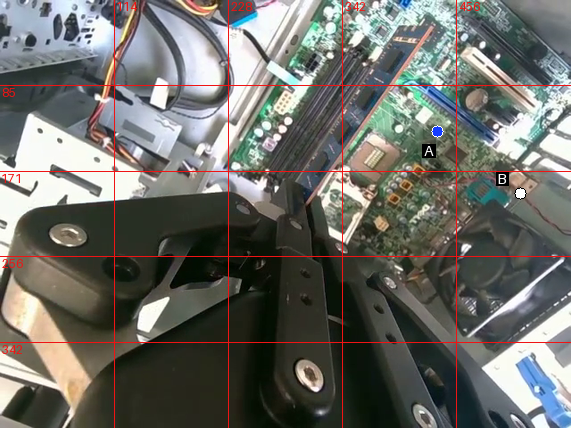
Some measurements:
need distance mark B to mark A 9.6 cm
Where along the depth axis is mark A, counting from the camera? 33.5 cm
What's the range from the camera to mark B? 32.7 cm
